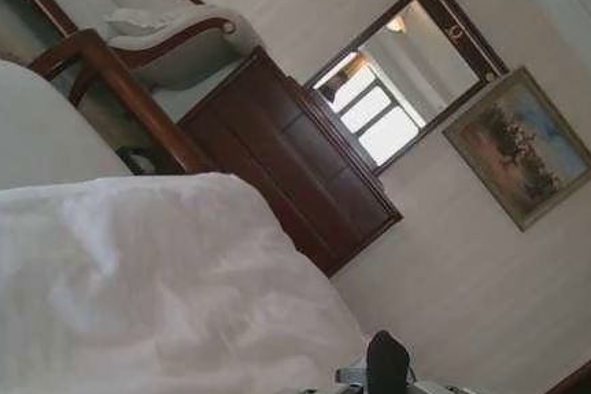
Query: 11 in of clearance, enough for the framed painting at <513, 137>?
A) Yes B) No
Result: B) No
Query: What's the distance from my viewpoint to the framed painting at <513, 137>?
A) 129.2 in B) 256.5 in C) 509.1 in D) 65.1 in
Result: A) 129.2 in
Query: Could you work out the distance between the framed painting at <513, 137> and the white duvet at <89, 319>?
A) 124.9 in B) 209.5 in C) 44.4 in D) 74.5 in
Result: A) 124.9 in
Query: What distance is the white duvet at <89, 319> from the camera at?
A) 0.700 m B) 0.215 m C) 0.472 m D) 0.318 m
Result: C) 0.472 m
